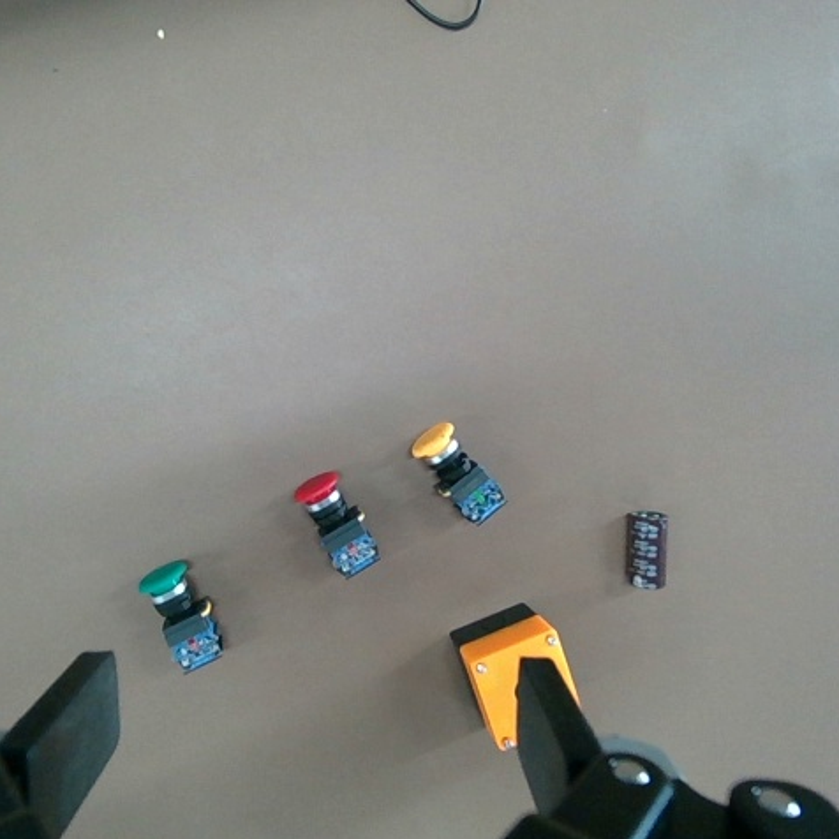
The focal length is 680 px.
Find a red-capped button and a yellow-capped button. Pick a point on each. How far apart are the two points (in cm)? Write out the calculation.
Red-capped button: pixel (316, 489), depth ≈ 52.4 cm
Yellow-capped button: pixel (438, 439), depth ≈ 53.0 cm
Offset across the image ≈ 10.1 cm
Depth offset = 53.0 - 52.4 = 0.6 cm
Distance = sqrt(offset across the image^2 + depth offset^2) = sqrt(10.1^2 + 0.6^2) = 10.1 cm
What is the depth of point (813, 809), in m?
0.09
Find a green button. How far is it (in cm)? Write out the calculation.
Pixel: (166, 577)
Edge pixels: (140, 591), (187, 568)
Size in pixels = sqrt((187 - 140)^2 + (591 - 568)^2) = 52 px
Physical size ≈ 3.9 cm
Distance from the camera = focal length * physical size / size in pixels = 680 * 3.9 / 52 = 51.0 cm
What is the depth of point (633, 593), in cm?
59.9
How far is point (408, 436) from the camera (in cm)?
55.6
